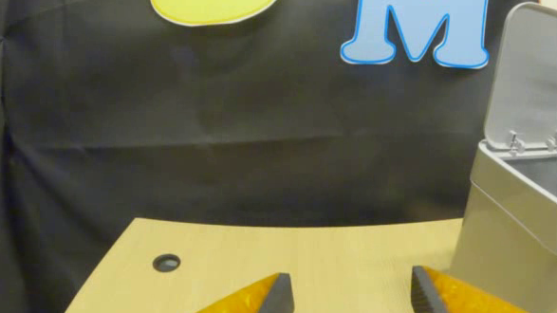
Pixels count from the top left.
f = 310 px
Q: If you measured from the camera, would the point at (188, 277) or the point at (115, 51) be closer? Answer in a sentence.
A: The nearer to the camera, of the point at (188, 277) and the point at (115, 51), is the point at (188, 277).
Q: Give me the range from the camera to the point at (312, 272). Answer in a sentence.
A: The distance from the camera to the point at (312, 272) is 17.3 inches.
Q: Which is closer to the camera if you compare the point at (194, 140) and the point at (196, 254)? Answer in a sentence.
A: When the point at (194, 140) and the point at (196, 254) are compared by distance to the camera, the closer is the point at (196, 254).
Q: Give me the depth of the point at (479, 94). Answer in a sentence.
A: The point at (479, 94) is at a depth of 19.9 inches.
